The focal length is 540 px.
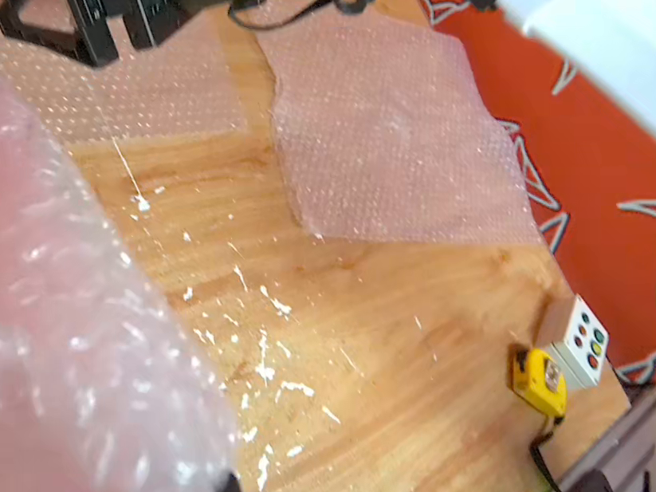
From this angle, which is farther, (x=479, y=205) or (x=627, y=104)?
(x=479, y=205)

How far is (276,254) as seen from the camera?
48.1 cm

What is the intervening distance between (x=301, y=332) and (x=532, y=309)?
34.1 centimetres

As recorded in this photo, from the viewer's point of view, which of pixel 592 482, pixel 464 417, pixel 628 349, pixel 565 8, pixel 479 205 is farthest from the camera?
pixel 628 349

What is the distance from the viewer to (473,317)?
62.8 centimetres

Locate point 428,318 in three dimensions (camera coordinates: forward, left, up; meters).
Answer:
(0.580, -0.091, -0.064)

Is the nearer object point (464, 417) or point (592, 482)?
point (464, 417)

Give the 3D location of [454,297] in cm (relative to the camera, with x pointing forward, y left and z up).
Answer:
(61.8, -12.4, -4.7)

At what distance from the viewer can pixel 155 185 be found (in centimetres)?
42.0

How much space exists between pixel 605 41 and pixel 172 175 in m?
0.308

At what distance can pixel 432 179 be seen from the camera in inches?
26.50

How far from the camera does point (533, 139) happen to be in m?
0.849

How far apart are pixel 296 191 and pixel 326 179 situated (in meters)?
0.046

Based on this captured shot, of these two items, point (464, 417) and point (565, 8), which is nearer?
point (565, 8)

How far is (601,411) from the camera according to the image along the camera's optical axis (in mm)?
711

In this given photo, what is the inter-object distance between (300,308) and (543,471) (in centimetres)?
30.0

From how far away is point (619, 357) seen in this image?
84.5 centimetres

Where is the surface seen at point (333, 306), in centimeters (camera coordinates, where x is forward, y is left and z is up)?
(50.2, 0.0, -4.9)

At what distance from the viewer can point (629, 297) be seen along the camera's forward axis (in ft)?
2.711

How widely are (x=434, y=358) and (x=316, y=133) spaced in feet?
0.778

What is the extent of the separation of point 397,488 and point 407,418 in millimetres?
57

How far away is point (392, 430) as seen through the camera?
0.499 metres

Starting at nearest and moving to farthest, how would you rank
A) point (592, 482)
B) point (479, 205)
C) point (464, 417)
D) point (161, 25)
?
point (161, 25), point (464, 417), point (592, 482), point (479, 205)
